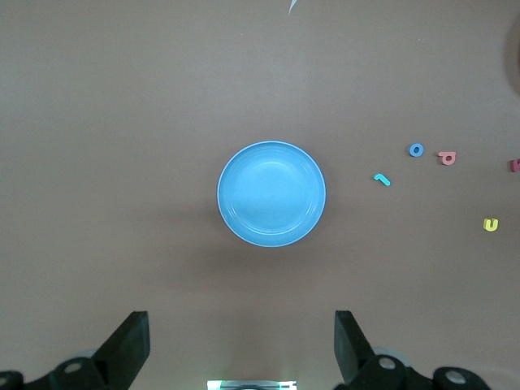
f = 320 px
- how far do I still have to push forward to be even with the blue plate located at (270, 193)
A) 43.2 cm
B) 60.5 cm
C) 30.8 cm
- A)
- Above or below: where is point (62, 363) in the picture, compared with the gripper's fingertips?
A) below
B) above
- A)
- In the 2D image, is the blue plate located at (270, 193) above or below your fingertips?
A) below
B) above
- B)
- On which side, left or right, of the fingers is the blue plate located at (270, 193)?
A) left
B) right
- B)
